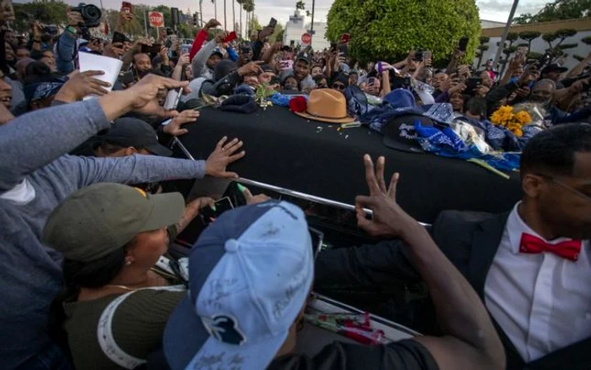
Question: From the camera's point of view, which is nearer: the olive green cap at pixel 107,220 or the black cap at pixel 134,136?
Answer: olive green cap

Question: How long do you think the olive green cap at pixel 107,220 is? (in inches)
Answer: 11.9

